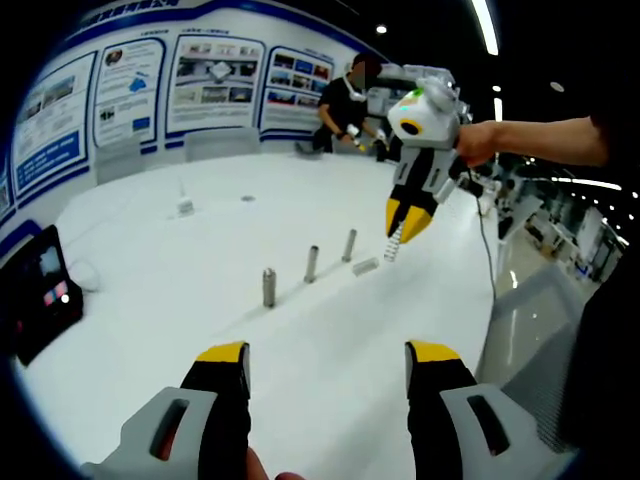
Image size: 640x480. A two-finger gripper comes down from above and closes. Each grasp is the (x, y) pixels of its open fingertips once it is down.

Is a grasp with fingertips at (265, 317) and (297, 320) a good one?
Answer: No

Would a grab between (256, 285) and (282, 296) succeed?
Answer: Yes

